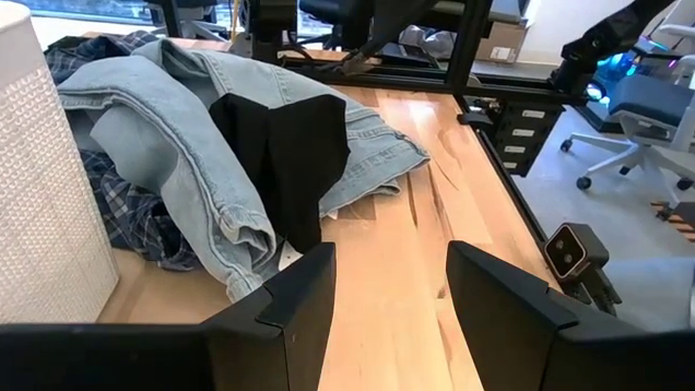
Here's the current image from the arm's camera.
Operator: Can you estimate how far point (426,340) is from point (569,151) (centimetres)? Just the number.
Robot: 238.6
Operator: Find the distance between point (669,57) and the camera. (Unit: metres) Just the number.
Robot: 2.087
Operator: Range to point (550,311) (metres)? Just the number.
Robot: 0.061
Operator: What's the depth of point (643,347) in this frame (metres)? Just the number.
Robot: 0.039
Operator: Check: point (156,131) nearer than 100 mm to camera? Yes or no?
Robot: No
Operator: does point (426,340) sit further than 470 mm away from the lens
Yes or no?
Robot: No
